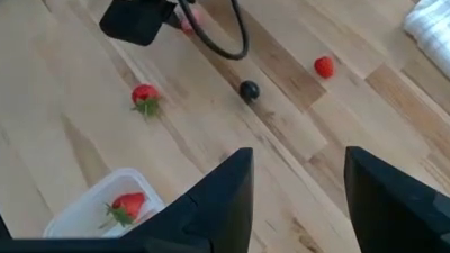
to point at the tupperware at (82, 218) how must the gripper move in left right and up down
Use cm.
Answer: 21.9 cm to the left and 20.8 cm down to line up with the tupperware at (82, 218).
How far does the hand need to go straight ahead to be even with the tupperware at (82, 218) in cm?
Answer: Around 23.5 cm to go.
